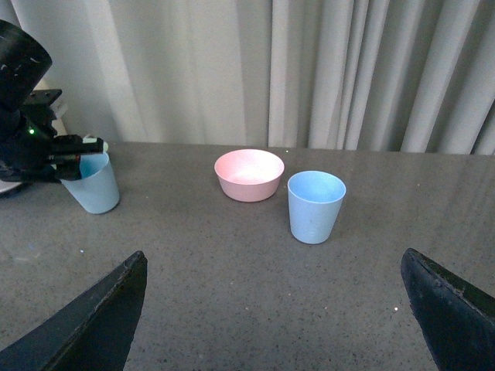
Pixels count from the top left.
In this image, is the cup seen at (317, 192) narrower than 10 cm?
Yes
